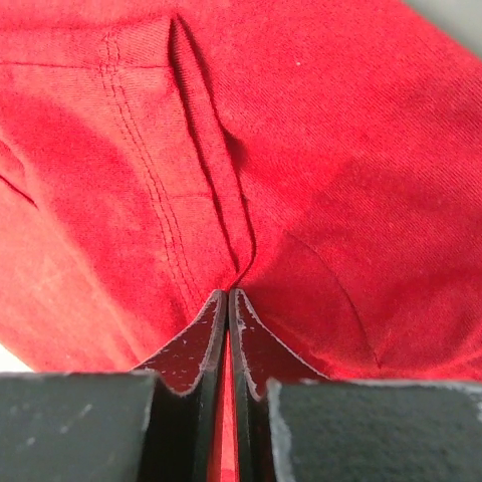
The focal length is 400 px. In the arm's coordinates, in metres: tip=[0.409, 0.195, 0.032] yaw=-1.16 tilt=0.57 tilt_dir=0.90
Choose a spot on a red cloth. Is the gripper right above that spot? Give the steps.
Red cloth: pixel (369, 150)
Where the gripper would land: (233, 290)
Gap right in the picture ~ 0.044 m
Gap up in the picture ~ 0.057 m
Picture right, in the arm's axes = (cos(yaw), sin(yaw)) = (cos(-1.16), sin(-1.16)) = (0.399, -0.917)
Picture up, in the arm's axes = (-sin(yaw), cos(yaw)) = (0.917, 0.399)
Move = gap right * picture right + gap up * picture up = 0.044 * (0.399, -0.917) + 0.057 * (0.917, 0.399) = (0.070, -0.018) m
New position = tip + move = (0.409, 0.195) + (0.070, -0.018) = (0.479, 0.177) m
Length of the move = sqrt(0.070**2 + (-0.018)**2) = 0.072 m
Lined up (within 0.02 m)? 0.072 >= 0.02, so no
